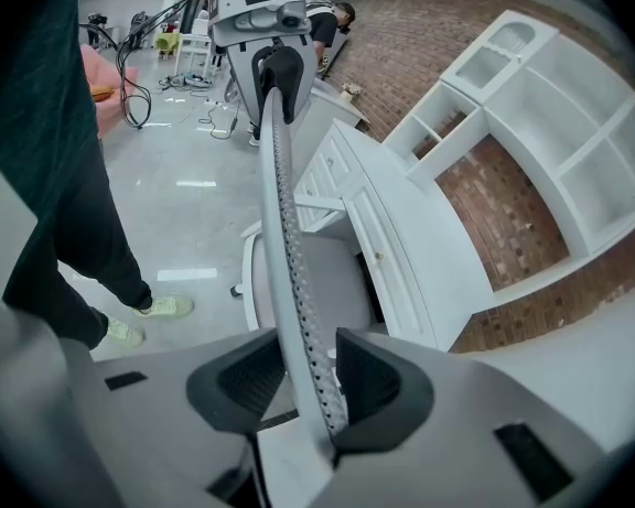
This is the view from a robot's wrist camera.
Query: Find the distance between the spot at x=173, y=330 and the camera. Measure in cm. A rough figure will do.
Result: about 59cm
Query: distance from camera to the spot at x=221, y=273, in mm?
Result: about 805mm
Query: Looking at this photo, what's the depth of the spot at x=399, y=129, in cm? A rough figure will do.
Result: about 73cm
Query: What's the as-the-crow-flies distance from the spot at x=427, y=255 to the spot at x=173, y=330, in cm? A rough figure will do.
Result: about 109cm
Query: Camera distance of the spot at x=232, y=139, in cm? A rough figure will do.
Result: about 127cm
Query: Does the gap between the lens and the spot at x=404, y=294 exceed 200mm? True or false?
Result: true
